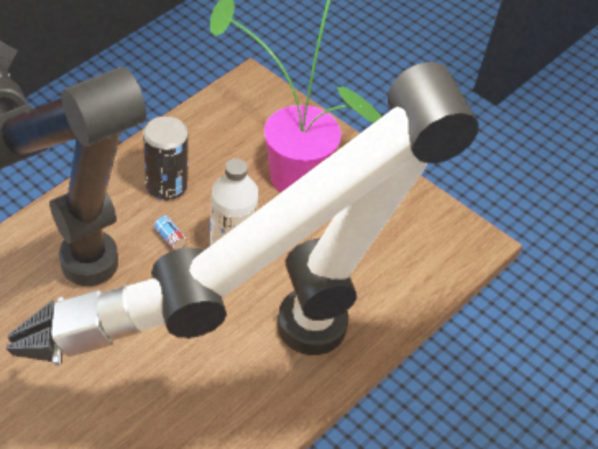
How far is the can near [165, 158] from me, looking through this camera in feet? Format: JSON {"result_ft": 4.8}
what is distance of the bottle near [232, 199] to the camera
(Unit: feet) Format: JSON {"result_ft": 4.5}
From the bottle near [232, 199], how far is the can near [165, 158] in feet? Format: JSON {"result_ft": 0.5}
